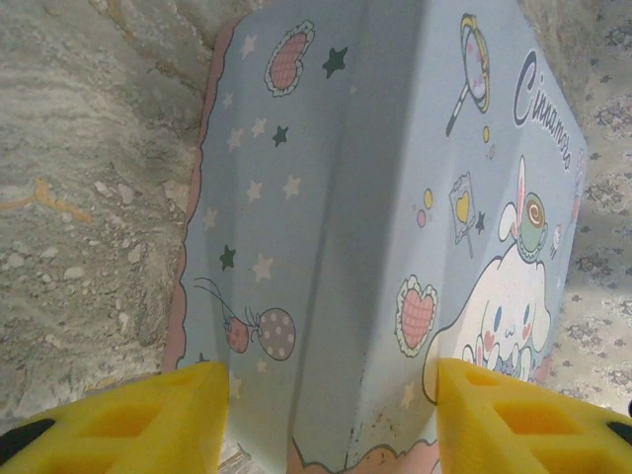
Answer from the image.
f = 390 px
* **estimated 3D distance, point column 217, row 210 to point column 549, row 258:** 129 millimetres.
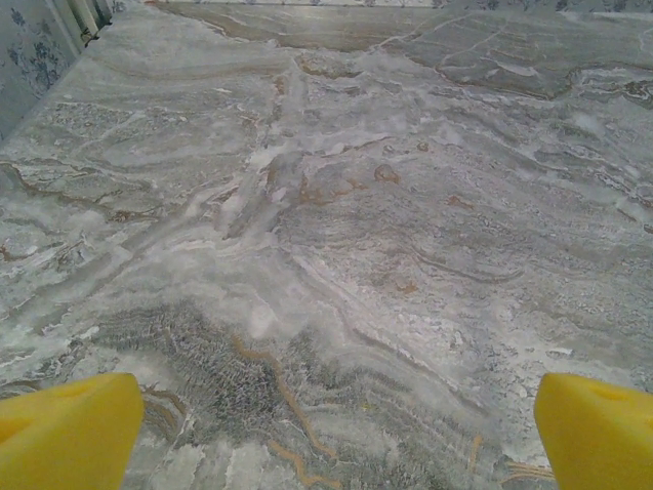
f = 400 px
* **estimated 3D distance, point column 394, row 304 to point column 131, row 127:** 196 millimetres.
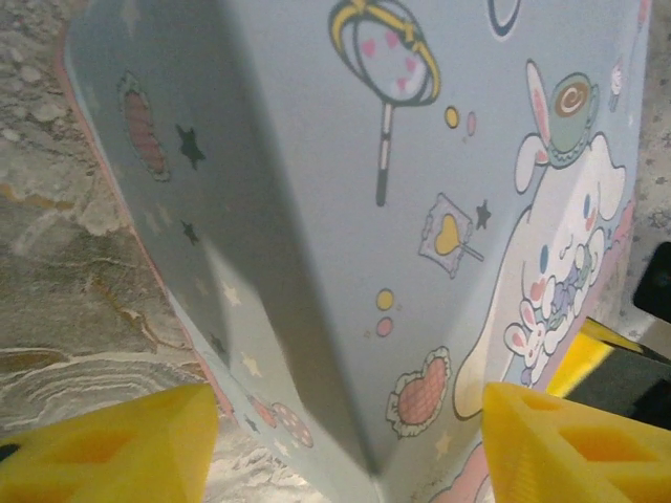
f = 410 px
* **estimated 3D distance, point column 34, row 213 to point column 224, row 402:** 71 millimetres.
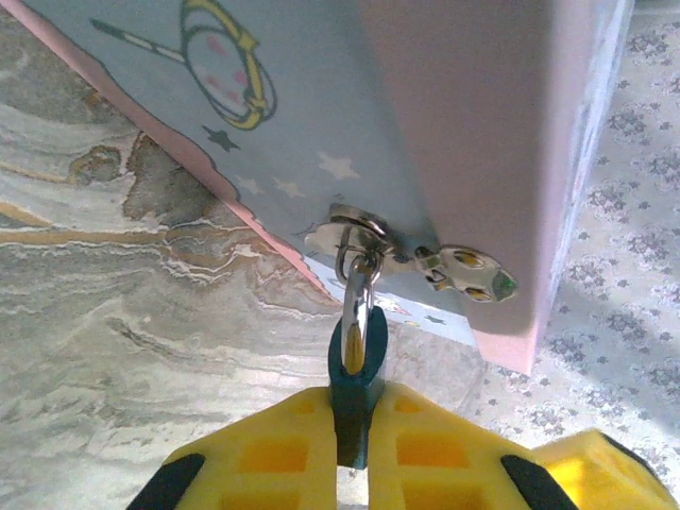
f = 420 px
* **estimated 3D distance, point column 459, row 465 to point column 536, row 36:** 59 millimetres.
